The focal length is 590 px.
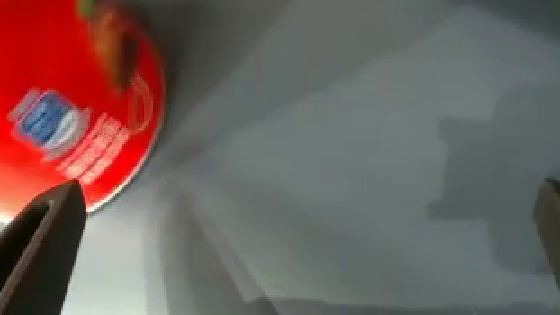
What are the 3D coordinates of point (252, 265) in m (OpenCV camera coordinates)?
(-0.007, 0.027, 0.144)

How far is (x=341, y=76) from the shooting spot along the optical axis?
15.6 centimetres

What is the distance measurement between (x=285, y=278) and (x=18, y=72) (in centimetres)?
7.4

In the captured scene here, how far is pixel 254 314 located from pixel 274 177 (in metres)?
0.035

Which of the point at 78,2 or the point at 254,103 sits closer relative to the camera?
the point at 78,2

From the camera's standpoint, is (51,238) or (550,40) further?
(550,40)

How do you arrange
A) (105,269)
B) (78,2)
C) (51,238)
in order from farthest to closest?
(105,269) > (78,2) > (51,238)

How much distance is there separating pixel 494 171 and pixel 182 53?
0.088m

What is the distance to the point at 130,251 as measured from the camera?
15.2cm

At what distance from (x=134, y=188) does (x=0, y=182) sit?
1.37 inches

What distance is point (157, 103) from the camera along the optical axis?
0.159 meters

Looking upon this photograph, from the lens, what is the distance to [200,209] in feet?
0.494

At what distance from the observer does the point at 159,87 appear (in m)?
0.160

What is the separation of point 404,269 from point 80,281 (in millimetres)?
85

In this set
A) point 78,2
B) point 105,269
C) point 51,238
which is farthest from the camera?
point 105,269

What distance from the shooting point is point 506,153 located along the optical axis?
0.466ft

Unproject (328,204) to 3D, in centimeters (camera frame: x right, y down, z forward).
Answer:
(1.2, 1.2, 14.5)

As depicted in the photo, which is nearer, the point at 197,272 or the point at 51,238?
the point at 51,238

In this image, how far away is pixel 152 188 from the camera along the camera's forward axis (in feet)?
0.510

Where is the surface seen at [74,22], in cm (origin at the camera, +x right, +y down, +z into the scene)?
(-4.3, -2.8, 12.4)

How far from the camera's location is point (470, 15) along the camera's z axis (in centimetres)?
15.5

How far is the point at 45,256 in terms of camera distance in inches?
3.91

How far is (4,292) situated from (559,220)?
0.098m
